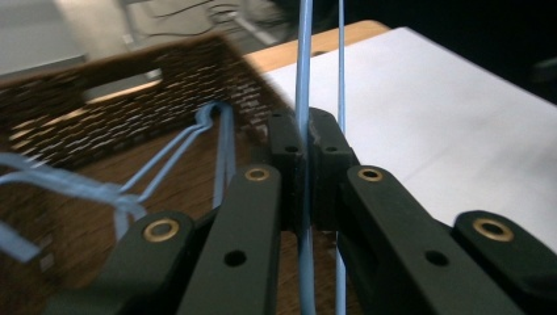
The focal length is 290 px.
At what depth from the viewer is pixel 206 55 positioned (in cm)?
36.6

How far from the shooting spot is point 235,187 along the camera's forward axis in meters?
0.075

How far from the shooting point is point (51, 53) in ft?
4.569

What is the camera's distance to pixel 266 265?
5.2 cm

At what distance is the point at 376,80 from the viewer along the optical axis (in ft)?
1.760

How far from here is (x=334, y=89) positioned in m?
0.503

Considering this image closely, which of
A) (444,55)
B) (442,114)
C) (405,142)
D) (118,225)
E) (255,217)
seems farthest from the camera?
(444,55)

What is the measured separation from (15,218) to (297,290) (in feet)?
0.848

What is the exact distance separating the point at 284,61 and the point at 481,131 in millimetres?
378

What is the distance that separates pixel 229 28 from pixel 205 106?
1784 mm

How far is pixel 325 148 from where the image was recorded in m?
0.088

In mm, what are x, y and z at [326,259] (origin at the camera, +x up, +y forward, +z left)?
(-107, 300, -50)

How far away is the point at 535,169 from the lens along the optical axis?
1.377 ft

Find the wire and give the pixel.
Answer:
[302,99]

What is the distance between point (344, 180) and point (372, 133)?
15.08 inches

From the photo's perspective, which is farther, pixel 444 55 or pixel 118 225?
pixel 444 55

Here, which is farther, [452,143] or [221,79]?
[452,143]

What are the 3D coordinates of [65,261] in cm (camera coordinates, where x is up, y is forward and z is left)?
(-10.0, 27.2, 20.5)
